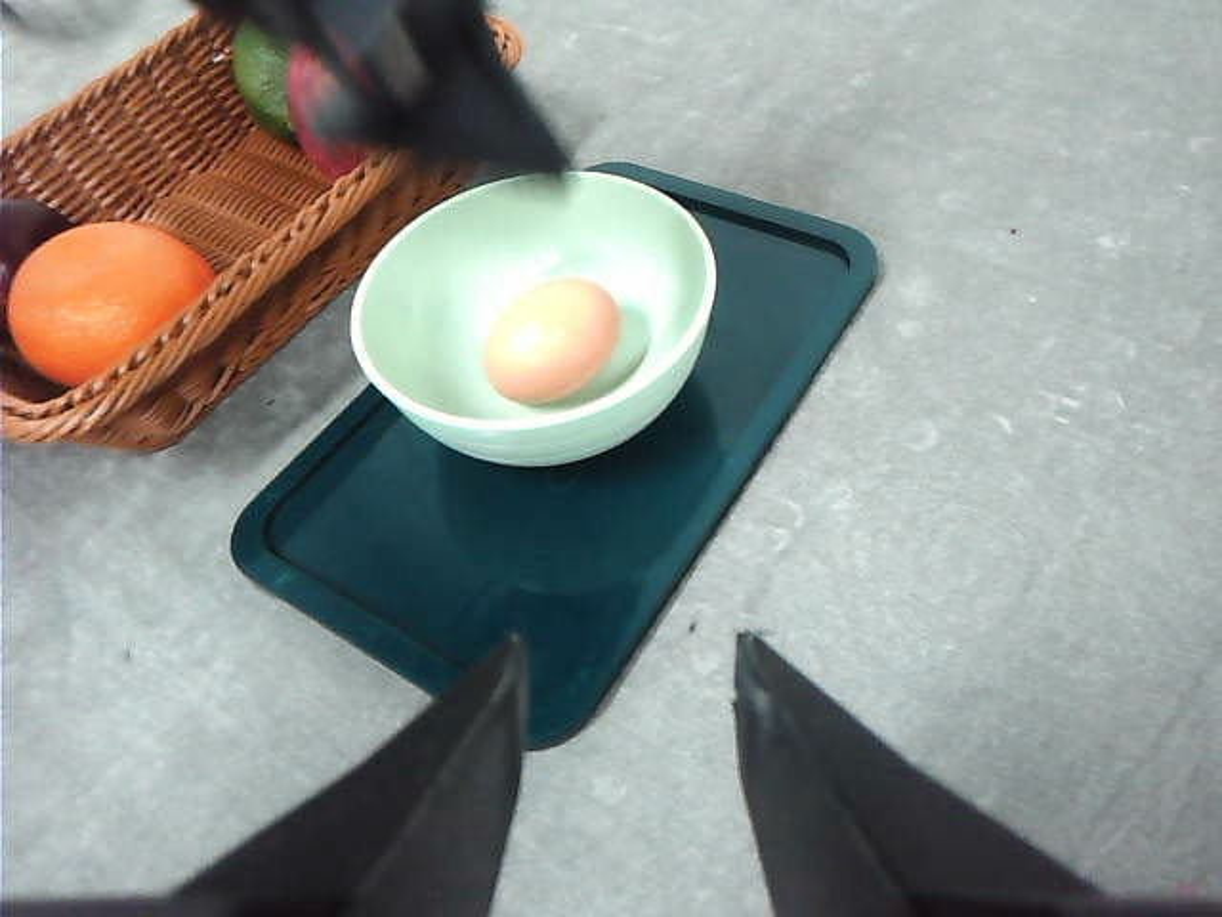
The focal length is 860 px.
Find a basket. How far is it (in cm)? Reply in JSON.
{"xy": [159, 144], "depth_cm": 45.4}
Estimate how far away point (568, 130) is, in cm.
47.5
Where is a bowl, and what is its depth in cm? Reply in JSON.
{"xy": [443, 277], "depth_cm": 35.1}
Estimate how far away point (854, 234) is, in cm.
38.9
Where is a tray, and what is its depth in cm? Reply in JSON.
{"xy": [426, 553], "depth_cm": 32.2}
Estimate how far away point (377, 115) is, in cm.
28.6
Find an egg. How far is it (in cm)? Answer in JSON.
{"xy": [554, 335], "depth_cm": 33.7}
